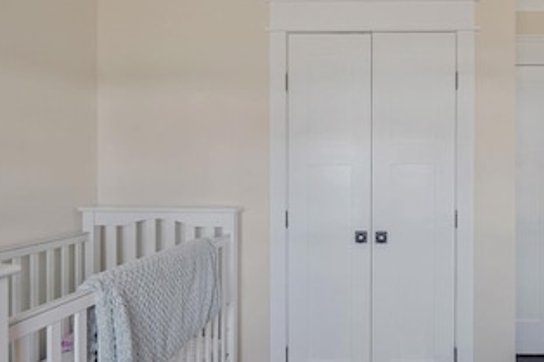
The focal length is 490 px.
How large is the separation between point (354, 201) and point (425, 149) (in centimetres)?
44

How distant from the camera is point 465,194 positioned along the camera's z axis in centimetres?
226

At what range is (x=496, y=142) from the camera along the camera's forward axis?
222 centimetres

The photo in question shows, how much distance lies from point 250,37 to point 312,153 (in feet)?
2.17

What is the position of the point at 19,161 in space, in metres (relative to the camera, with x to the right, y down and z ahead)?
(-0.98, -0.08, 2.24)

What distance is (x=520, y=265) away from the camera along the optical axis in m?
2.88

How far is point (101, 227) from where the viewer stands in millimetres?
2627

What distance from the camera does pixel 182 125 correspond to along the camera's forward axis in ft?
8.58

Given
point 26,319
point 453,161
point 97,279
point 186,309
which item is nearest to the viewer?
point 26,319

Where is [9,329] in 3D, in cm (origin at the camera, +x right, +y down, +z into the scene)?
(-52, 30, 116)

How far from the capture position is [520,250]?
2.87 metres

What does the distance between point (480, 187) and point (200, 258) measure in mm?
1328

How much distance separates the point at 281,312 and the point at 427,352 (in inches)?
29.6

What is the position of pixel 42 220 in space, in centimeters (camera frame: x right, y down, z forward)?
(-95, 17, 237)

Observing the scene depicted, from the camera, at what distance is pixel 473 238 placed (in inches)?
88.9

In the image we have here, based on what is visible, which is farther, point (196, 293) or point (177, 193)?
point (177, 193)

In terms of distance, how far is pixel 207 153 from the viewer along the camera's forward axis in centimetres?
259

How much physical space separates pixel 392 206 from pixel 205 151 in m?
0.98

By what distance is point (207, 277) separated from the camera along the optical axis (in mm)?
2081

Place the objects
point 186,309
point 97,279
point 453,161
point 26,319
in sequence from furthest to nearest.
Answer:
point 453,161, point 186,309, point 97,279, point 26,319

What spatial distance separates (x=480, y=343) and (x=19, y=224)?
2.10m

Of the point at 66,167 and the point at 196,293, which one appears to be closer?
the point at 196,293

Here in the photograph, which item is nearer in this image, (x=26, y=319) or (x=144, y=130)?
(x=26, y=319)
